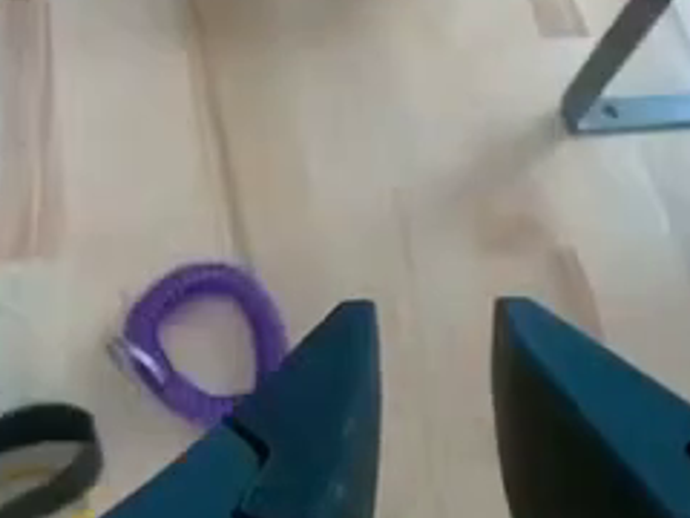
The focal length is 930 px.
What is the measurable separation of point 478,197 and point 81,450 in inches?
6.51

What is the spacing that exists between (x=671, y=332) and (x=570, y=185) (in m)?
0.07

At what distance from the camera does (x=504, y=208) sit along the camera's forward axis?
34.6cm

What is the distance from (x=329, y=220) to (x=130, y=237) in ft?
0.22

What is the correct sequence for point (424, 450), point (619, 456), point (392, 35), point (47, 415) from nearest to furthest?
point (619, 456) < point (47, 415) < point (424, 450) < point (392, 35)

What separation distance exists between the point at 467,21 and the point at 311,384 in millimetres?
326

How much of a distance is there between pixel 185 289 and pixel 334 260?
0.05m

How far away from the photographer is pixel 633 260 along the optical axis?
347mm

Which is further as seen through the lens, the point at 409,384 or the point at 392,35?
the point at 392,35

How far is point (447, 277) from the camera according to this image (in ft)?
1.08

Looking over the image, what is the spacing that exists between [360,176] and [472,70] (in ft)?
0.24

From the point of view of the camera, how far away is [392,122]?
0.35 metres

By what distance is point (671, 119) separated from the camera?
14.98 inches

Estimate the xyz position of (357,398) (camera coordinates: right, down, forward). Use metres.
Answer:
(0.001, 0.012, 0.080)

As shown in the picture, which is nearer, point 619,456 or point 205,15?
point 619,456

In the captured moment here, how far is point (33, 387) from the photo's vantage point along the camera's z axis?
11.14 inches

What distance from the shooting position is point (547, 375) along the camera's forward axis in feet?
0.28

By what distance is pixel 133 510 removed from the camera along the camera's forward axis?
0.06 metres

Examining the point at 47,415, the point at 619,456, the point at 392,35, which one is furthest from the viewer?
the point at 392,35

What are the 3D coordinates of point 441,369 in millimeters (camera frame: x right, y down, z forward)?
(32, 36, 312)

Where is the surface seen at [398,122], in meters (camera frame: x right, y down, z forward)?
(0.020, -0.052, 0.354)

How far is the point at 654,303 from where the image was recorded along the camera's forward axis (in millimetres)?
340

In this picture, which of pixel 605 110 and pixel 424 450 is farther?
pixel 605 110
